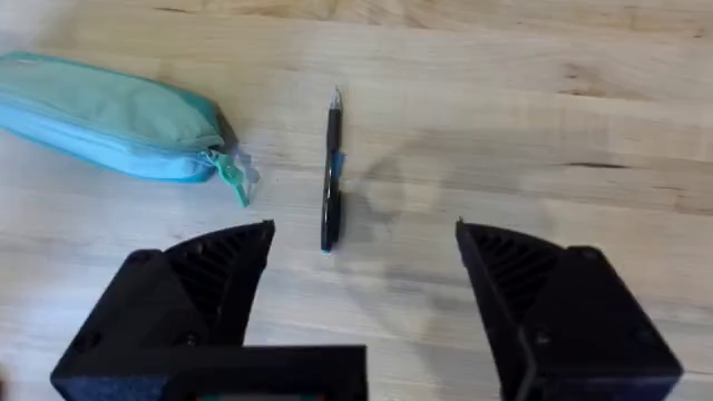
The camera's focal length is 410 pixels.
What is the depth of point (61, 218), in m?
0.400
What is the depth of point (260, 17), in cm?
37.1
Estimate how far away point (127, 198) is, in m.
0.393
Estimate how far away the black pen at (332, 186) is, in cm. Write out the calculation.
Physical span ≈ 14.6 cm
Edges: (329, 251), (338, 90)
Apparent span = sqrt((338 - 329)^2 + (251 - 90)^2) = 161 px
Depth = focal length * physical span / apparent span = 410 * 14.6 / 161 = 37.2 cm
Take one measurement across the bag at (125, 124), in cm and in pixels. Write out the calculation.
Physical span ≈ 7.7 cm
Edges: (113, 169), (138, 77)
Apparent span = sqrt((138 - 113)^2 + (169 - 77)^2) = 95 px
